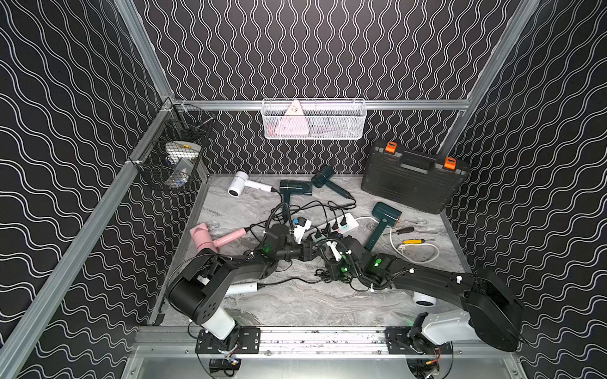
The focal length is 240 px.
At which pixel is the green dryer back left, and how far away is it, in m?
(287, 187), 1.103 m
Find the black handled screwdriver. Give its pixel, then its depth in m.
(409, 229), 1.021 m
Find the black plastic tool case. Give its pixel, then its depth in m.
(428, 183), 0.947 m
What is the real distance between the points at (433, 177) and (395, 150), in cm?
17.9
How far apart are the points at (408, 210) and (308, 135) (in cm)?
58.5
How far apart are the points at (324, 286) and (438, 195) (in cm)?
58.8
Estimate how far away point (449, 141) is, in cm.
107.0
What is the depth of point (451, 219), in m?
1.09
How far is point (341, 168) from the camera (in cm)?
124.9
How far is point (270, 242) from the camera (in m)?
0.71
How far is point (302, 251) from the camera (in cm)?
77.2
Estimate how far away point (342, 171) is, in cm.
125.4
